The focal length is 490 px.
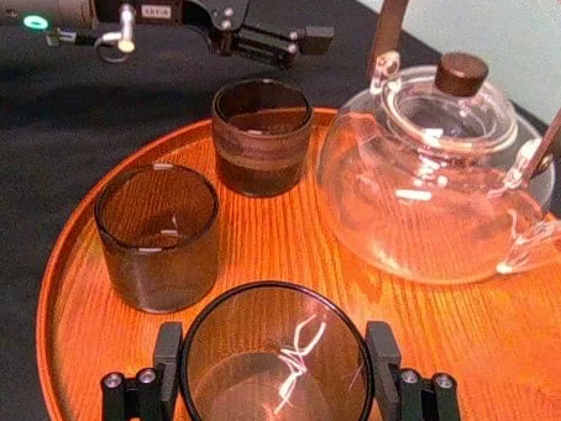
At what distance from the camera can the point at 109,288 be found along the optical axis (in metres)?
0.29

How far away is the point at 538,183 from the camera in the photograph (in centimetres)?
27.2

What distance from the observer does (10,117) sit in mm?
409

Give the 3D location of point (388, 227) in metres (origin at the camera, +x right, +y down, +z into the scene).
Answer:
(0.062, 0.010, 0.284)

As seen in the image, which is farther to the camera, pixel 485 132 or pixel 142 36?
pixel 142 36

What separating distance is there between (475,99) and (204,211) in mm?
169

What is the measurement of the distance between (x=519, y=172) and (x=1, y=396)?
290 millimetres

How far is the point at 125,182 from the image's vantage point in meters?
0.28

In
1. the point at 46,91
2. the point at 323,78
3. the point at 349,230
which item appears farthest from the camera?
the point at 323,78

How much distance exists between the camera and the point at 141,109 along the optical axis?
433mm

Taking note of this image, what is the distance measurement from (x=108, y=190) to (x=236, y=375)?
0.13m

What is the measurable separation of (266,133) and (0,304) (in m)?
0.19

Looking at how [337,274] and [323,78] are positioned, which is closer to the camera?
[337,274]

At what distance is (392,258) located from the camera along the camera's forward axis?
0.957 feet

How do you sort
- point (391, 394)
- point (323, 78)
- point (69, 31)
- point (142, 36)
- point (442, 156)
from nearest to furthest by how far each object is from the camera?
point (391, 394) < point (442, 156) < point (69, 31) < point (323, 78) < point (142, 36)

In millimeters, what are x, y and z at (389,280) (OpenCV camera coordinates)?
(68, 44, 310)

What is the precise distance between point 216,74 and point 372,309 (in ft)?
0.98

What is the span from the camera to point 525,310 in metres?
0.30

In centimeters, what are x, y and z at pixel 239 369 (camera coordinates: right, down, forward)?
(-1.7, 6.5, 20.2)

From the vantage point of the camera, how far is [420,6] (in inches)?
22.33

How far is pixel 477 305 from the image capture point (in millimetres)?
301

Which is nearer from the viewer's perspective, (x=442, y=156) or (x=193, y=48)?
(x=442, y=156)

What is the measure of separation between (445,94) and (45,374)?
0.26 m
